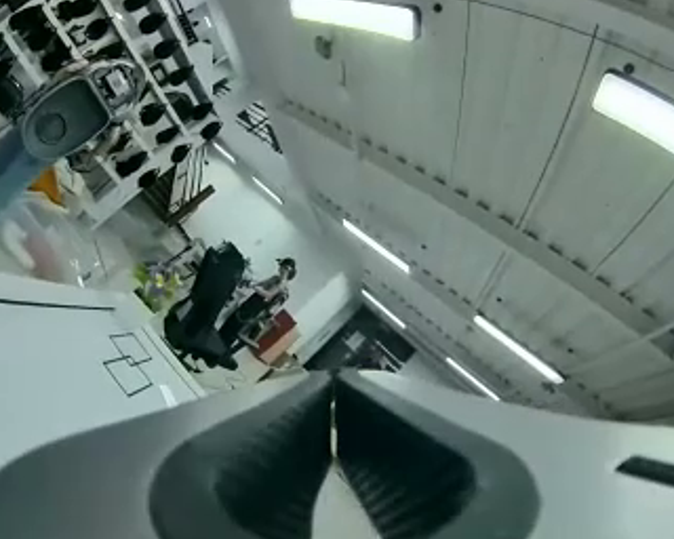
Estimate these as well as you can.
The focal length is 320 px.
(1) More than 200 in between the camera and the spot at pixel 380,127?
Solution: no
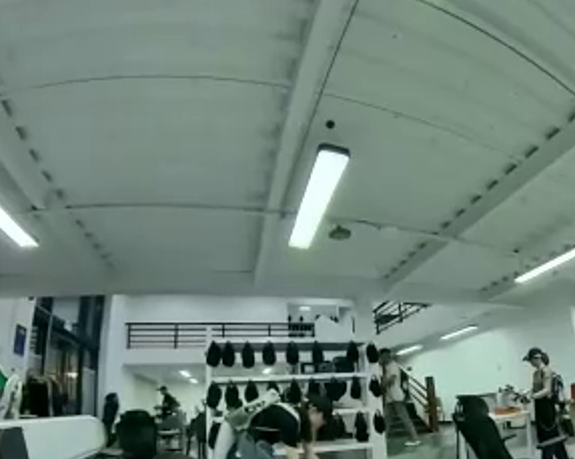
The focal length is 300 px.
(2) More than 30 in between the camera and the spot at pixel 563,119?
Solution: yes
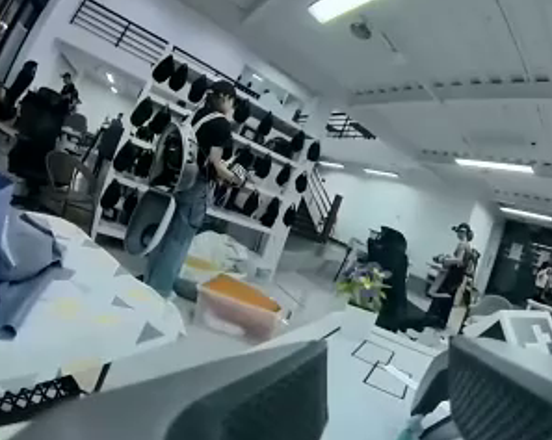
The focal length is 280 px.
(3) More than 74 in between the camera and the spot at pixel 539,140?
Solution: yes
